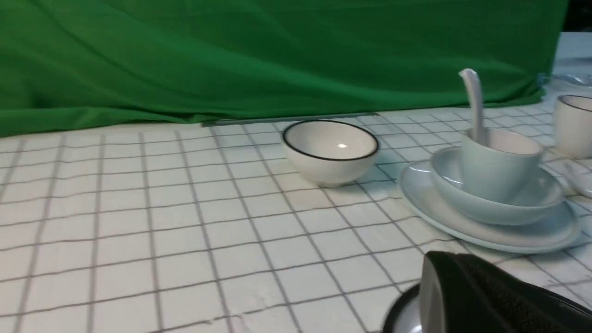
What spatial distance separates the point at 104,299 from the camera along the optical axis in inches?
12.50

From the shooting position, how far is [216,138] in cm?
58.0

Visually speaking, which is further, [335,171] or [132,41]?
[132,41]

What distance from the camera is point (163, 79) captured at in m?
0.590

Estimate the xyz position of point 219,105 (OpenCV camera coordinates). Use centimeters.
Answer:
(-11.7, -9.9, 62.8)

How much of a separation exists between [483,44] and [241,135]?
47.2 centimetres

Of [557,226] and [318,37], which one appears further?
[318,37]

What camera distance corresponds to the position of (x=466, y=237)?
39.0cm

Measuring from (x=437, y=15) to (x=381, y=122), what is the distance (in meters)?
0.202

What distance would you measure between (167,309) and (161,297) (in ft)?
0.047

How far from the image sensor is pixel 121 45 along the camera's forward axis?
0.557m

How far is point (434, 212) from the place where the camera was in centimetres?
43.6

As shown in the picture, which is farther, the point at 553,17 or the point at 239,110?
the point at 553,17

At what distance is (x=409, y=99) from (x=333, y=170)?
1.160ft

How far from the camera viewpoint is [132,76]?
0.577 meters

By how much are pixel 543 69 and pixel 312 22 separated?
1.641ft

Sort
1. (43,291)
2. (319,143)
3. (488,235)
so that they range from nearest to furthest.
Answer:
(43,291) → (488,235) → (319,143)

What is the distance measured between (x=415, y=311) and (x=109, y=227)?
0.923 feet

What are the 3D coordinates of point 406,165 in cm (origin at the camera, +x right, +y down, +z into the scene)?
(14.4, -0.8, 55.2)

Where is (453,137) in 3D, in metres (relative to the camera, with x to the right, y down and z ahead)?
(0.243, -0.054, 0.651)

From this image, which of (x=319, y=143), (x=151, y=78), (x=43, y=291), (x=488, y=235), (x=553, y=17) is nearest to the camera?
(x=43, y=291)

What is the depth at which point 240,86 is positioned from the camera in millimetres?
626

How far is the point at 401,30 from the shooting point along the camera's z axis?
26.86 inches
